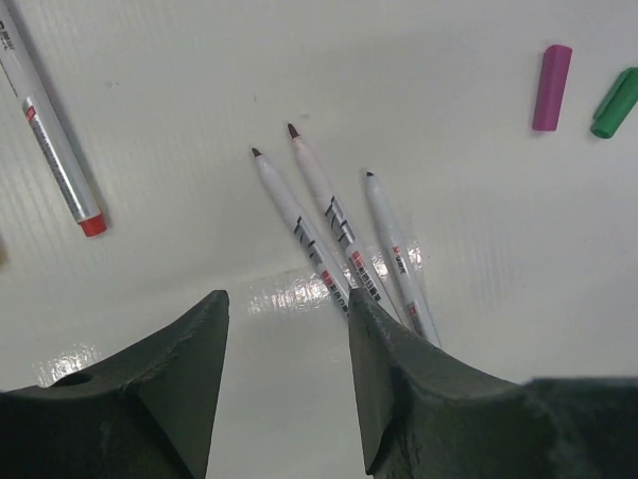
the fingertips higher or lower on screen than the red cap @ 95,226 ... lower
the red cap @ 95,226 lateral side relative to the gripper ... left
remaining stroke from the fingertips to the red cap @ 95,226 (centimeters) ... 3.6
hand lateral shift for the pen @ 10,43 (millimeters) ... 107 to the left
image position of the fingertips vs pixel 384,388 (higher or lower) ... higher
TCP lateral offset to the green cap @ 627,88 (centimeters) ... 18.0 to the right
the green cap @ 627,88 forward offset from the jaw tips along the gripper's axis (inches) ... 4.8
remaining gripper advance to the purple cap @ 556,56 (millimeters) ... 120
